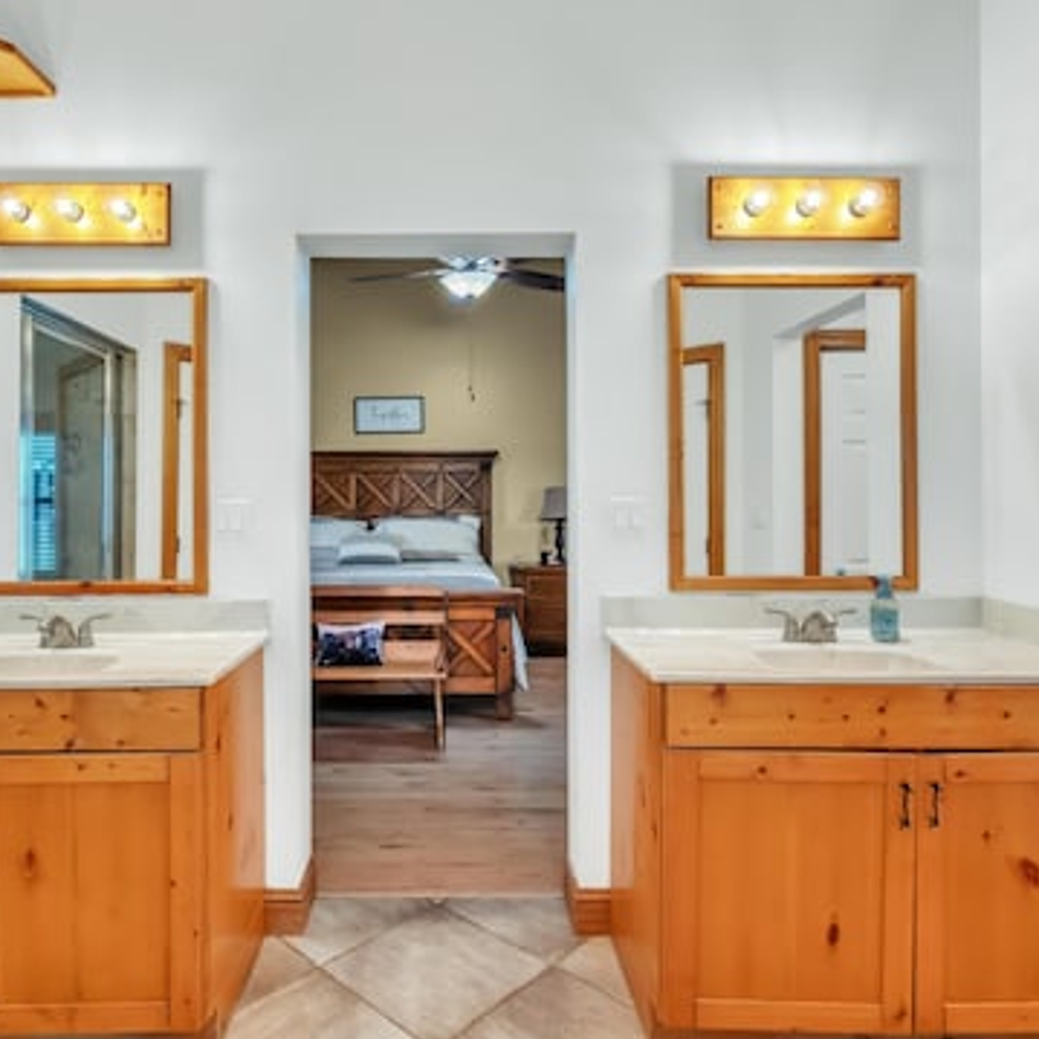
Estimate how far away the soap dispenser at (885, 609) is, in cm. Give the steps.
Opposite edges: (884, 575), (886, 643)
Actual size ≈ 18.8 cm
Size in pixels = √((886 - 884)² + (643 - 575)²) = 68 px
Focal length ≈ 820 px
Distance from the camera = focal length · actual size / size in pixels = 820 · 18.8 / 68 = 226.7 cm
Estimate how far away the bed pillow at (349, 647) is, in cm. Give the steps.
Opposite edges: (314, 645), (384, 643)
Actual size ≈ 37.2 cm
Size in pixels = √((384 - 314)² + (645 - 643)²) = 70 px
Distance from the camera = focal length · actual size / size in pixels = 820 · 37.2 / 70 = 435.8 cm
